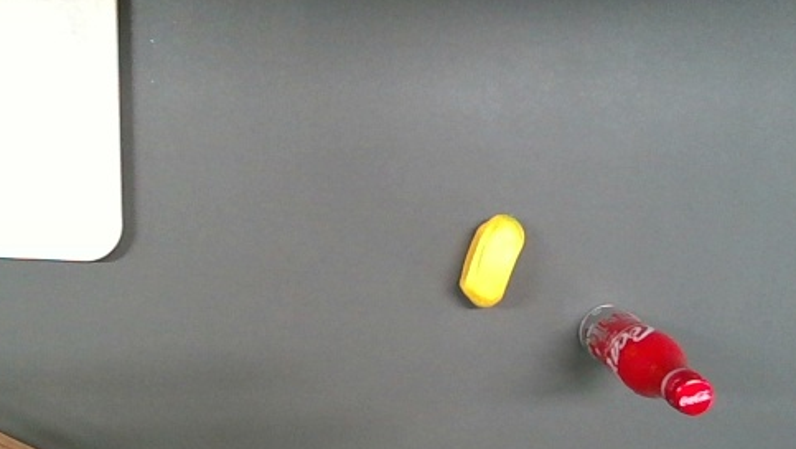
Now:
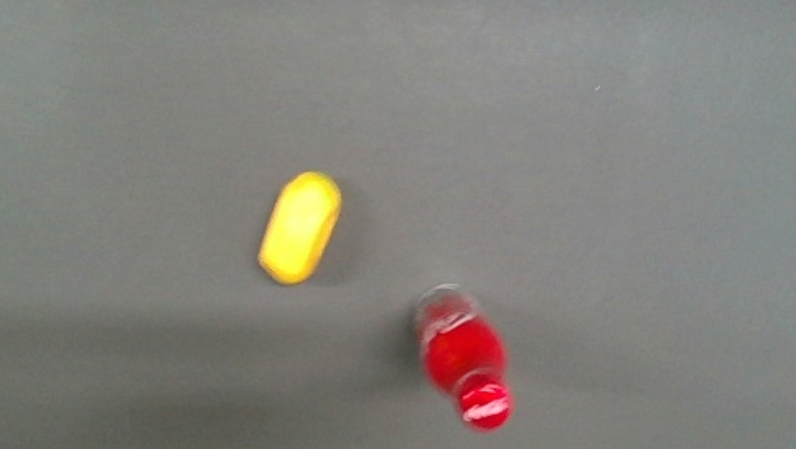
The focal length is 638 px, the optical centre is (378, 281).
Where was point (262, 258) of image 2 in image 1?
[464, 286]
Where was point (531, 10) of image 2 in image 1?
[676, 76]
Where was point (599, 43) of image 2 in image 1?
[733, 100]
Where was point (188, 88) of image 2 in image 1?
[396, 150]
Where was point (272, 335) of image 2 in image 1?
[462, 352]
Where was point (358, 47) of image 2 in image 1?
[535, 111]
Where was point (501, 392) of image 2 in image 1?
[704, 385]
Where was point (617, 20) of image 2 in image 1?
[748, 80]
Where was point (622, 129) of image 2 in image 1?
[754, 169]
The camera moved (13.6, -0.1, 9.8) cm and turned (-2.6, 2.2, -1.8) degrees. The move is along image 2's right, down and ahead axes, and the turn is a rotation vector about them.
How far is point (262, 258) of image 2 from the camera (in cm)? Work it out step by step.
Same point in image 1: (464, 286)
Lens distortion: small
Corrected for the turn = (464, 286) rotated by (2.6, -2.2, 1.8) degrees = (439, 259)
Shift in x = 439 - 262 = 177 px
Pixels from centre = 439 - 378 = 61 px
Depth = (focal length * move right - pixels from centre * move ahead) / shift = (638 * 13.6 - 61 * 9.8) / 177 = (8676.8 - 597.8) / 177 = 8079 / 177 = 45.6 cm
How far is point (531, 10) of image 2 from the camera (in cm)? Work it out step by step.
Same point in image 1: (676, 76)
Lens distortion: small
Corrected for the turn = (676, 76) rotated by (2.6, -2.2, 1.8) degrees = (658, 57)
Shift in x = 658 - 531 = 127 px
Pixels from centre = 658 - 378 = 280 px
Depth = (focal length * move right - pixels from centre * move ahead) / shift = (638 * 13.6 - 280 * 9.8) / 127 = (8676.8 - 2744) / 127 = 5932.8 / 127 = 46.7 cm
